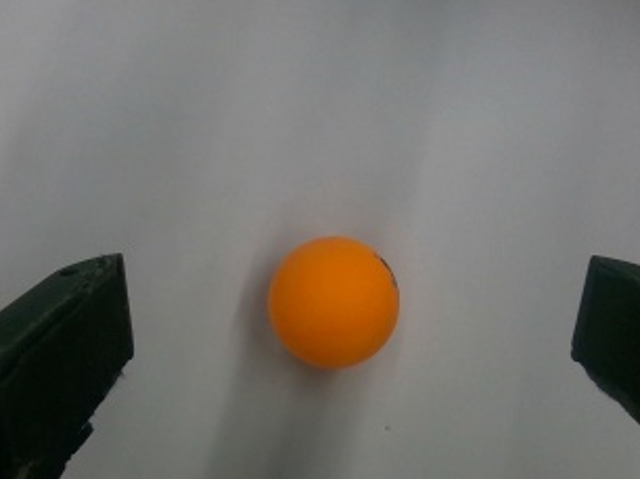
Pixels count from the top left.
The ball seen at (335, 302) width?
Looks like 3.9 cm.
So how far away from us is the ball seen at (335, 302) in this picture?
The depth is 12.8 cm.
